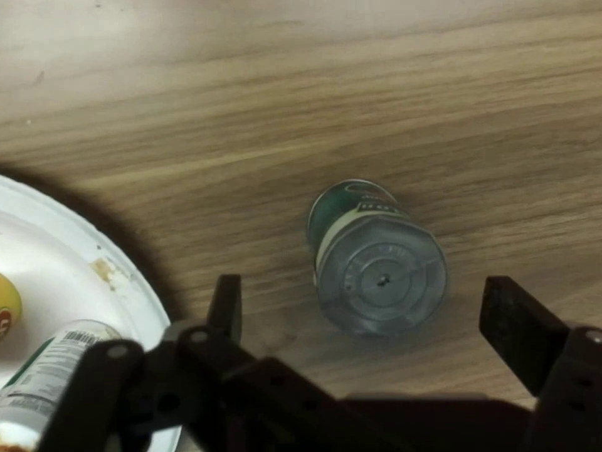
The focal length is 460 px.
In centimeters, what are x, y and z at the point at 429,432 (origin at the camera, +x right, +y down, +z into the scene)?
(2.4, 3.9, 8.8)

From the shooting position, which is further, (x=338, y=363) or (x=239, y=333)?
(x=338, y=363)

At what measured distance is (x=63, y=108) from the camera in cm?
19.6

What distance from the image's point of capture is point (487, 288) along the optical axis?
0.16 m

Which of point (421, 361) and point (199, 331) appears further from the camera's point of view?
point (421, 361)

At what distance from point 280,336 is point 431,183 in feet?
0.34

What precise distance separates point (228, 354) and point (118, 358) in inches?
0.97

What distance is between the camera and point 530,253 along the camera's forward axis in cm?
22.6

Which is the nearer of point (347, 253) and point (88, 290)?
point (347, 253)

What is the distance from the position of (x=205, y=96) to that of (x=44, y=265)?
11.2 centimetres

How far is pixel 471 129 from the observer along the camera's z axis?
0.679ft

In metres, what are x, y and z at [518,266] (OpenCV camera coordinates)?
(0.104, 0.020, 0.228)

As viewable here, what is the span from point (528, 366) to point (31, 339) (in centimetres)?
22.1

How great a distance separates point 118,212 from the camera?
21.1 cm

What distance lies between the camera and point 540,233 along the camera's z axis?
223 millimetres

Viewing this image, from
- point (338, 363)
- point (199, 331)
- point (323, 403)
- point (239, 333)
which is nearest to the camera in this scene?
point (323, 403)

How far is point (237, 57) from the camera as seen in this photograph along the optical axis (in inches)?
7.61

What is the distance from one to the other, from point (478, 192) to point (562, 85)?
0.182 feet

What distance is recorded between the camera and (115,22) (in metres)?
0.19

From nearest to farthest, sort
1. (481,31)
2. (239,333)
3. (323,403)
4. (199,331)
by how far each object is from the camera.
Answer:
(323,403) → (199,331) → (239,333) → (481,31)

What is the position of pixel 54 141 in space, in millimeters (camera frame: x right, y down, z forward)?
(-110, -38, 200)

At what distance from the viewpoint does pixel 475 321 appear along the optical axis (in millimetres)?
236

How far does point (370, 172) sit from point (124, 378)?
0.477ft
